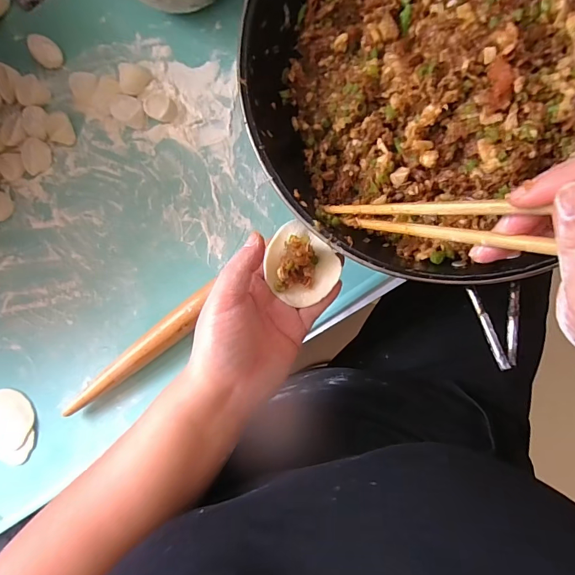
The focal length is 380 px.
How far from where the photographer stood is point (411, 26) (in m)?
0.298

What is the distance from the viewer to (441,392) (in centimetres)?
34.7

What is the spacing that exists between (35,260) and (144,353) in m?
0.161

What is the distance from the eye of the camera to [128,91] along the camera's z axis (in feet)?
1.284

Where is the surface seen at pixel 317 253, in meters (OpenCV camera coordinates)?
(0.023, -0.024, 0.297)

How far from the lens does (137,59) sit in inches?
15.74

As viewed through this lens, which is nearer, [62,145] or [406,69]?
[406,69]

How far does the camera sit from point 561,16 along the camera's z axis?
10.76 inches

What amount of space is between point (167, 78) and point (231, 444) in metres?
0.350

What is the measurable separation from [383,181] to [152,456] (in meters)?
0.260

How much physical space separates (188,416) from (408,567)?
146 millimetres

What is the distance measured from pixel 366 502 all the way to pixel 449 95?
10.63 inches

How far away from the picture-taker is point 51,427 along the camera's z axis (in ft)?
1.299

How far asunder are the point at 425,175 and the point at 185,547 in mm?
292

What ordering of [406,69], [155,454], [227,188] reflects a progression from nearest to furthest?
[155,454]
[406,69]
[227,188]

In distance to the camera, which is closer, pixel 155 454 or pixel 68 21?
pixel 155 454

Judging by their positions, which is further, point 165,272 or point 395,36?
point 165,272

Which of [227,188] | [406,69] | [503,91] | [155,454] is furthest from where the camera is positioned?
[227,188]

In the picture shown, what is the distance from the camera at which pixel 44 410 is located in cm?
39.7

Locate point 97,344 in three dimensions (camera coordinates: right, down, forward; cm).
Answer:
(-19.6, 6.1, 39.4)

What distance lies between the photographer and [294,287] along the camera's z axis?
11.67 inches

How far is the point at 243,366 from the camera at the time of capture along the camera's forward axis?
243mm

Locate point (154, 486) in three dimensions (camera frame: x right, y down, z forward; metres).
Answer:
(-0.082, 0.123, 0.227)
